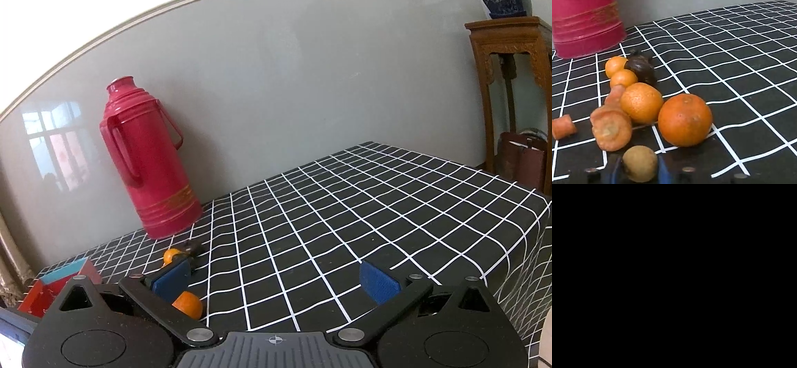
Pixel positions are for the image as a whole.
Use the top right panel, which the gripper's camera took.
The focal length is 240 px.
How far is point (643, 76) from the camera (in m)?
0.26
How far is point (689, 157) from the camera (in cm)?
17.0
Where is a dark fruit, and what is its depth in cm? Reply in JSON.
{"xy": [640, 69], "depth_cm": 26.1}
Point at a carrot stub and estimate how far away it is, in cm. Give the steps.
Location: (563, 126)
Endpoints: (558, 117), (566, 137)
Span in pixels = √((566 - 558)² + (137 - 117)²) = 22 px
Physical span ≈ 2.0 cm
Depth = focal length × physical span / span in pixels = 240 × 2.0 / 22 = 21.8 cm
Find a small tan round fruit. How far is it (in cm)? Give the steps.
Location: (639, 163)
Endpoints: (639, 145), (639, 183)
Span in pixels = 183 - 145 = 38 px
Physical span ≈ 2.4 cm
Depth = focal length × physical span / span in pixels = 240 × 2.4 / 38 = 15.2 cm
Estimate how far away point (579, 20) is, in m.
0.39
